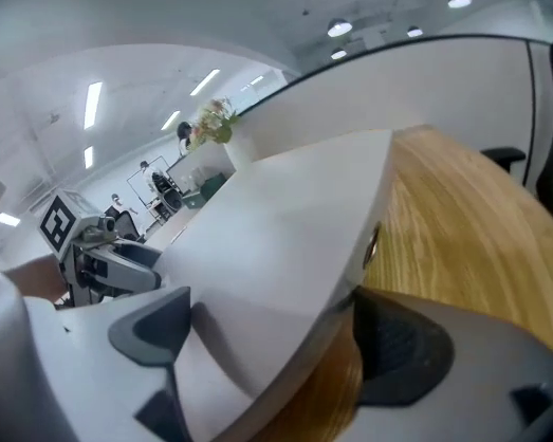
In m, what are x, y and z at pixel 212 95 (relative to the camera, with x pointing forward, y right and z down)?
(4.055, -2.064, -4.061)

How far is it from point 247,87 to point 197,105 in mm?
1972

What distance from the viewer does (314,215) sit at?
0.087 m

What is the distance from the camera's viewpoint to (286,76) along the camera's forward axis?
3473 mm

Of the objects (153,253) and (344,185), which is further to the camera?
(153,253)

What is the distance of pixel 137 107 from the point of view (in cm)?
266.3

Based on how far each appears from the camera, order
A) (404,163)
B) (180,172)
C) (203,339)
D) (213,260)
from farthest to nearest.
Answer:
(180,172), (404,163), (213,260), (203,339)

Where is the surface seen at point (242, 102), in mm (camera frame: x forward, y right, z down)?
(4051, -1001, -3623)

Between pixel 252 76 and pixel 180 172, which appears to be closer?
pixel 180 172

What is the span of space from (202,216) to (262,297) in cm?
12.4

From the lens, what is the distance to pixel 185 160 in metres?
0.713

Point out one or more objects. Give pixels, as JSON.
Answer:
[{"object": "table", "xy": [479, 229]}]

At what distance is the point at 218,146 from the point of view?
60.2 centimetres

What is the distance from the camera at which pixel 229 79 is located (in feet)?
11.813

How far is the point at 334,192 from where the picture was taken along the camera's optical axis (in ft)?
0.292

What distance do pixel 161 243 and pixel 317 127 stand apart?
27.62 inches

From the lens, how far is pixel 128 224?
1436 millimetres

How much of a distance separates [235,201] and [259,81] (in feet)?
17.095
